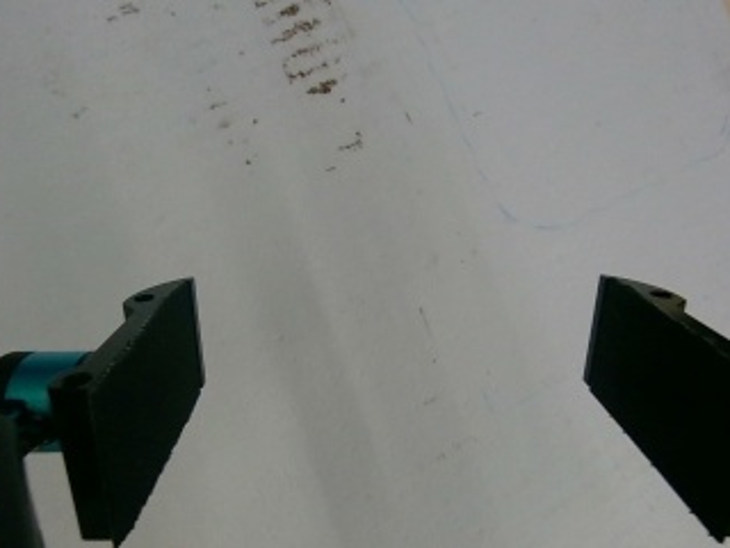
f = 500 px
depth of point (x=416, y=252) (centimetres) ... 26
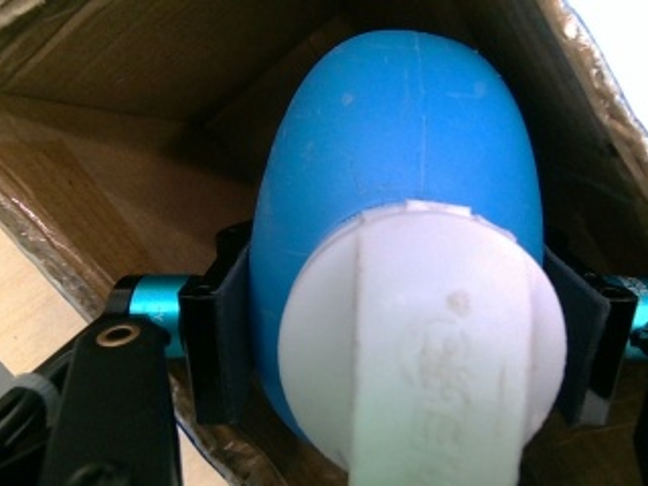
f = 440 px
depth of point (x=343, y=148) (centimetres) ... 8
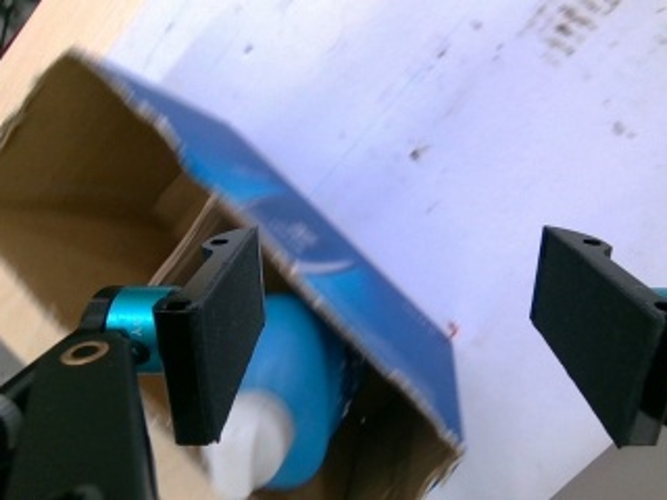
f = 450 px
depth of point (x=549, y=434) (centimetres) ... 33
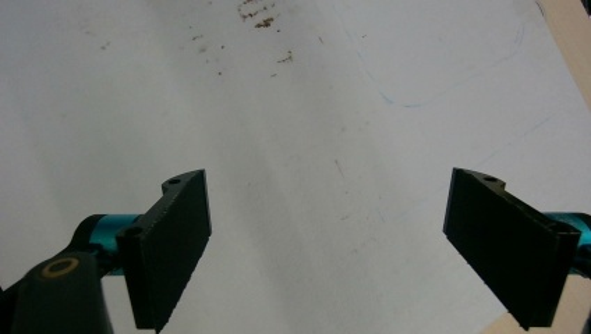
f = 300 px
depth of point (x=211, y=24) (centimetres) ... 23
